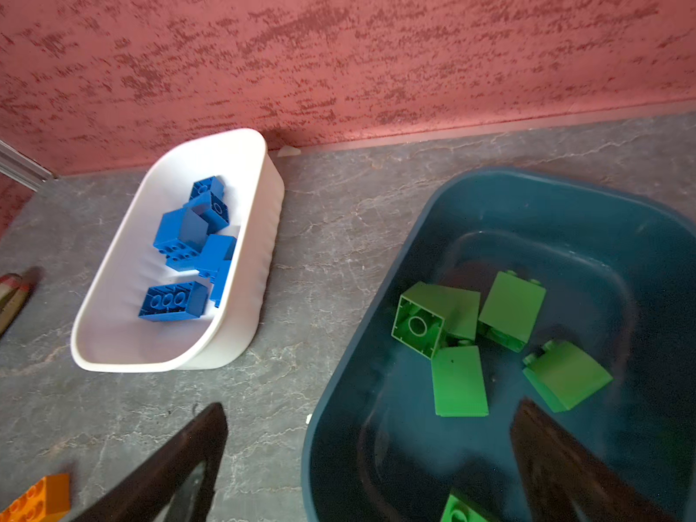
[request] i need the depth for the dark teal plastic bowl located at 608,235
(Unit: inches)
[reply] 7.4 in
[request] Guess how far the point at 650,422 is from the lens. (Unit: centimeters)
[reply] 15.0 cm
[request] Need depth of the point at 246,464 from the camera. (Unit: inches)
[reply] 9.6 in
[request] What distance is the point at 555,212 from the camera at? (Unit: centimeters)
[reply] 20.2 cm
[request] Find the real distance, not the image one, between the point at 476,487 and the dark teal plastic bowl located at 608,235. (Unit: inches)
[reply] 7.0 in
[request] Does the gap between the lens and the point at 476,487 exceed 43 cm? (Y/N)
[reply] N
